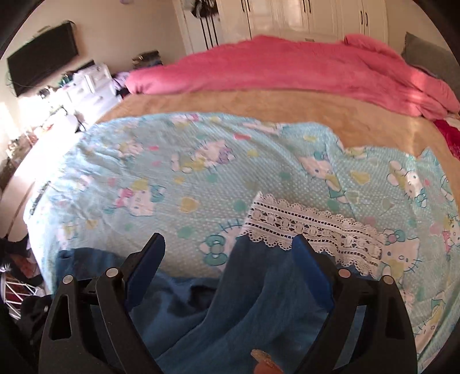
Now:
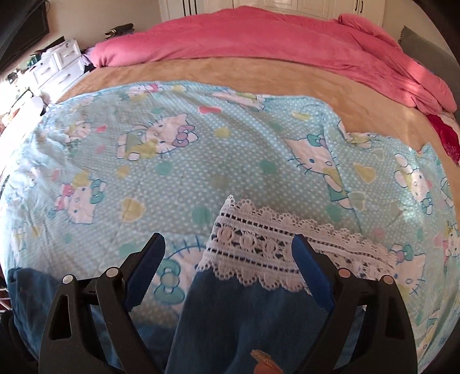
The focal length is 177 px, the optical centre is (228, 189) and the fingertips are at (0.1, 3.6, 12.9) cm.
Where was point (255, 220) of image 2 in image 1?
[275, 206]
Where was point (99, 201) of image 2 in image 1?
[160, 200]
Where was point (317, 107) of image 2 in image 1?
[321, 130]
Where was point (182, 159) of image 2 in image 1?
[225, 171]
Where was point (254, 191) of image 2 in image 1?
[275, 191]
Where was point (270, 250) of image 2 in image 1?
[286, 225]
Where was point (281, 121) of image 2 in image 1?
[295, 143]
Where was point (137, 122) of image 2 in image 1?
[185, 144]
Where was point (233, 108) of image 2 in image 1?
[259, 135]
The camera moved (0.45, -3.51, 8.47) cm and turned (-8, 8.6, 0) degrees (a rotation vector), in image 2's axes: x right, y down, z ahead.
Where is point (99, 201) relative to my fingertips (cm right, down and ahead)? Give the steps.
In image 1: (160, 200)
Lens distortion: too large to triangulate
Estimated depth ≈ 17.8 cm
Right of the camera ≈ -16.1 cm
Down from the camera ≈ 1.6 cm
Offset = (right, down, depth) - fingertips = (-16.1, 1.6, 17.8) - (0.1, 3.6, 12.9) = (-16.2, -2.0, 4.9) cm
Is that point where the fingertips would close? no
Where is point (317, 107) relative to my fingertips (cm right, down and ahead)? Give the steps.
In image 1: (321, 130)
Lens distortion: too large to triangulate
Estimated depth ≈ 21.5 cm
Right of the camera ≈ 13.1 cm
Down from the camera ≈ -12.0 cm
Offset = (right, down, depth) - fingertips = (13.1, -12.0, 21.5) - (0.1, 3.6, 12.9) = (13.0, -15.6, 8.6) cm
Is that point where the fingertips would close? no
